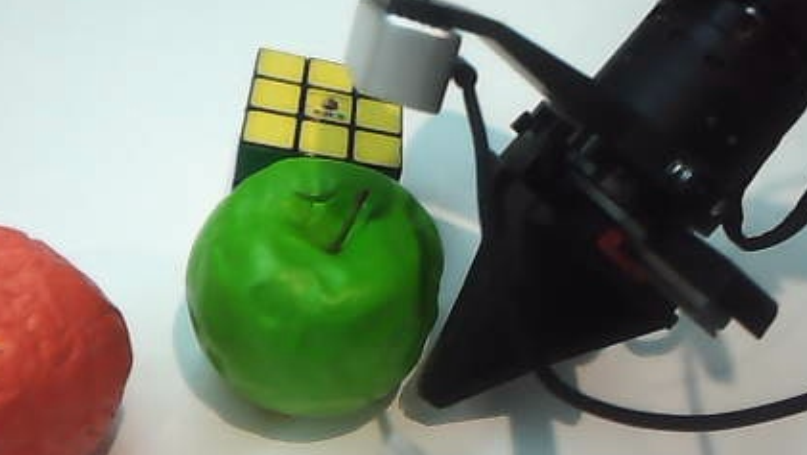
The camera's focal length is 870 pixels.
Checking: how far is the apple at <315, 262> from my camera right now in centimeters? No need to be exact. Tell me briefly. It's roughly 25 centimetres from the lens.
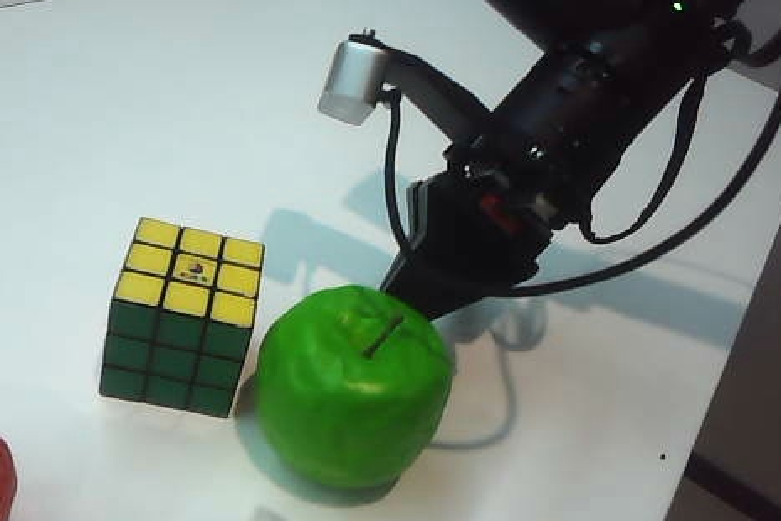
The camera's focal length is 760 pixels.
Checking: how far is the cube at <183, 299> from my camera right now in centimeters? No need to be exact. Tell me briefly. It's roughly 30 centimetres from the lens.
